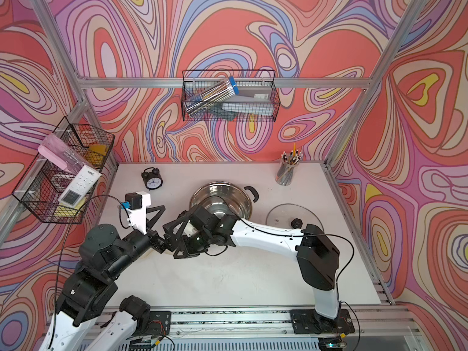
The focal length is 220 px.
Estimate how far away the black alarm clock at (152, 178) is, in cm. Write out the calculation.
Edge pixels: (147, 167), (157, 190)
Physical span ≈ 12.5 cm
Span in the image = sqrt((157 - 147)^2 + (190 - 167)^2) = 25 px
Depth = focal length * physical span / span in the image = 220 * 12.5 / 25 = 110.0 cm
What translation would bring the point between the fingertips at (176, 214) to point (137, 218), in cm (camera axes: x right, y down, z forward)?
-7.1, -0.4, -9.7
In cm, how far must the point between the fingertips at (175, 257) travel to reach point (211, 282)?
17.8
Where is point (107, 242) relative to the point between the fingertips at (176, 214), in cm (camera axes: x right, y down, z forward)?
-9.9, 2.7, -17.9
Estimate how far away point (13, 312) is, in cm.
62.1
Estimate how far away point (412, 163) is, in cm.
74.4
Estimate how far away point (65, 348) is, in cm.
39.2
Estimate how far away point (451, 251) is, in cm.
62.5
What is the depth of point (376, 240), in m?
0.910
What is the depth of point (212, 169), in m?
1.243
